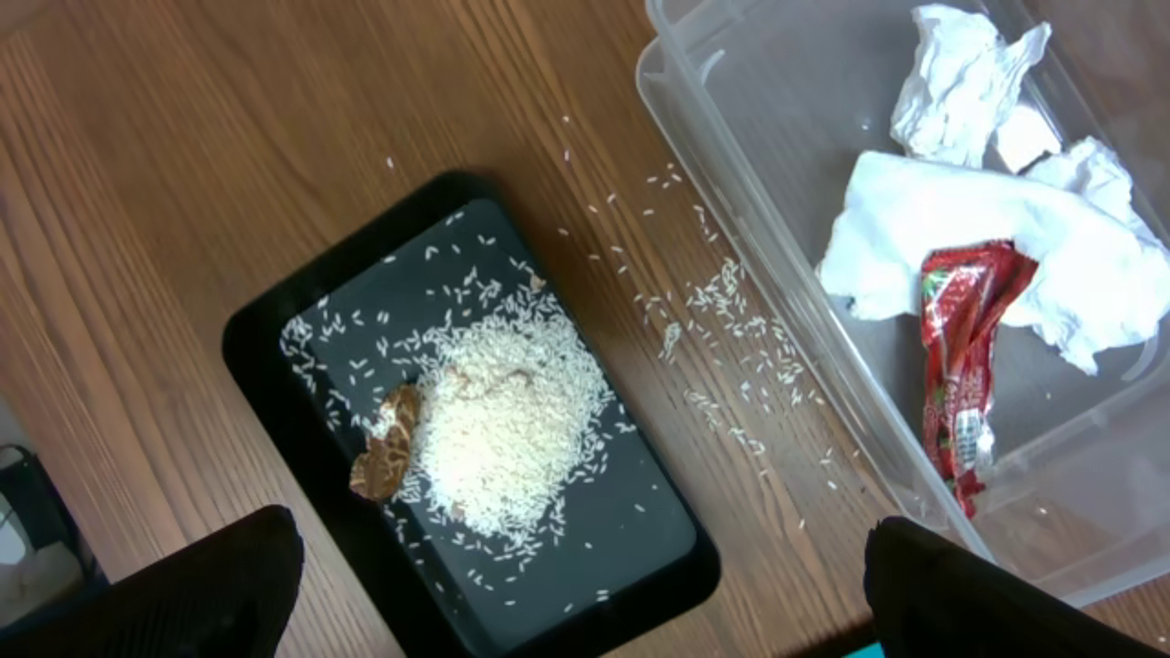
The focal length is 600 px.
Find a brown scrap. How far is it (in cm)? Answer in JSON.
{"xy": [386, 445], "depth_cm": 34.9}
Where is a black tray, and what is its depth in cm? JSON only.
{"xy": [613, 530], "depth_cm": 36.0}
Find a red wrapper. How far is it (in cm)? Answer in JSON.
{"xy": [960, 348], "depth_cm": 29.6}
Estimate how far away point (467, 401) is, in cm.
36.0
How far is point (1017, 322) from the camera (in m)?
0.313
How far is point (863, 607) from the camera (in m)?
0.352
